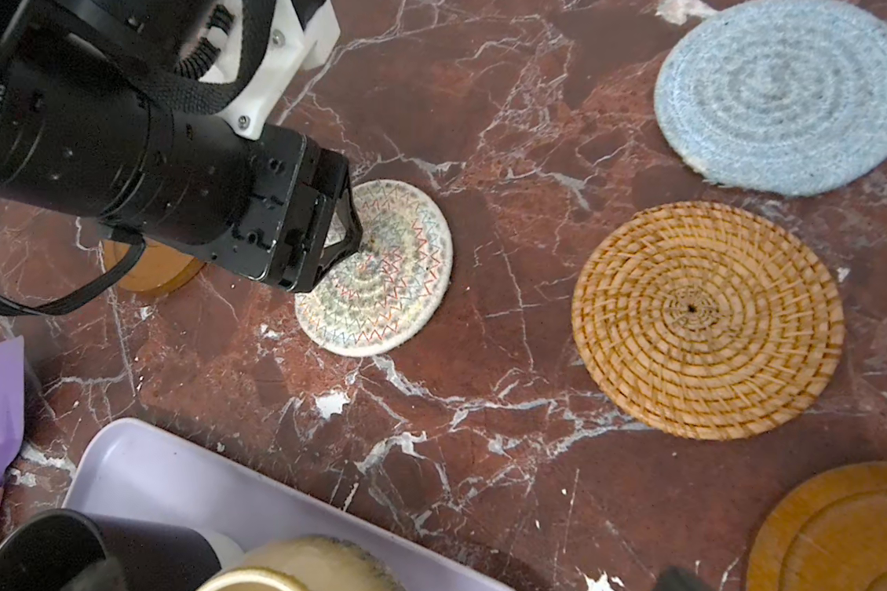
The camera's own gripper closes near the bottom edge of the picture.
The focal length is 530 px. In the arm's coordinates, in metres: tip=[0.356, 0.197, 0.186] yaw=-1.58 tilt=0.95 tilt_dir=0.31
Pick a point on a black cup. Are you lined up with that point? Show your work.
Black cup: at (166, 555)
Where the gripper would land if lowered straight down: (528, 558)
Error right in the image ≈ -0.146 m
Error up in the image ≈ 0.003 m
Image right, in the arm's axes = (cos(yaw), sin(yaw)) = (cos(-1.58), sin(-1.58)) = (-0.009, -1.000)
Image up, in the arm's axes = (-sin(yaw), cos(yaw)) = (1.000, -0.009)
Move = error right * image right + error up * image up = -0.146 * (-0.009, -1.000) + 0.003 * (1.000, -0.009) = (0.004, 0.146) m
Target = tip + move = (0.356, 0.197) + (0.004, 0.146) = (0.360, 0.343) m
Length of the move = sqrt(0.004^2 + 0.146^2) = 0.146 m
Lined up (within 0.02 m)? 0.146 >= 0.02, so no
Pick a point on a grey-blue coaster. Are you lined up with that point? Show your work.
Grey-blue coaster: at (788, 81)
Where the gripper would land if lowered straight down: (528, 558)
Error right in the image ≈ 0.151 m
Error up in the image ≈ 0.200 m
Image right, in the arm's axes = (cos(yaw), sin(yaw)) = (cos(-1.58), sin(-1.58)) = (-0.009, -1.000)
Image up, in the arm's axes = (-sin(yaw), cos(yaw)) = (1.000, -0.009)
Move = error right * image right + error up * image up = 0.151 * (-0.009, -1.000) + 0.200 * (1.000, -0.009) = (0.199, -0.153) m
Target = tip + move = (0.356, 0.197) + (0.199, -0.153) = (0.555, 0.044) m
Length of the move = sqrt(0.199^2 + (-0.153)^2) = 0.251 m
Lined up (within 0.02 m)? 0.251 >= 0.02, so no
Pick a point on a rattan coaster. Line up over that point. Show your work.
Rattan coaster: at (705, 304)
Where the gripper would land if lowered straight down: (528, 558)
Error right in the image ≈ 0.092 m
Error up in the image ≈ 0.100 m
Image right, in the arm's axes = (cos(yaw), sin(yaw)) = (cos(-1.58), sin(-1.58)) = (-0.009, -1.000)
Image up, in the arm's axes = (-sin(yaw), cos(yaw)) = (1.000, -0.009)
Move = error right * image right + error up * image up = 0.092 * (-0.009, -1.000) + 0.100 * (1.000, -0.009) = (0.099, -0.093) m
Target = tip + move = (0.356, 0.197) + (0.099, -0.093) = (0.455, 0.104) m
Length of the move = sqrt(0.099^2 + (-0.093)^2) = 0.136 m
Lined up to begin with (within 0.02 m)? 0.136 >= 0.02, so no
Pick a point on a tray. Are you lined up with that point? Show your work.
Tray: at (150, 476)
Where the gripper would land if lowered straight down: (528, 558)
Error right in the image ≈ -0.229 m
Error up in the image ≈ 0.043 m
Image right, in the arm's axes = (cos(yaw), sin(yaw)) = (cos(-1.58), sin(-1.58)) = (-0.009, -1.000)
Image up, in the arm's axes = (-sin(yaw), cos(yaw)) = (1.000, -0.009)
Move = error right * image right + error up * image up = -0.229 * (-0.009, -1.000) + 0.043 * (1.000, -0.009) = (0.045, 0.229) m
Target = tip + move = (0.356, 0.197) + (0.045, 0.229) = (0.401, 0.426) m
Length of the move = sqrt(0.045^2 + 0.229^2) = 0.233 m
Lined up (within 0.02 m)? 0.233 >= 0.02, so no
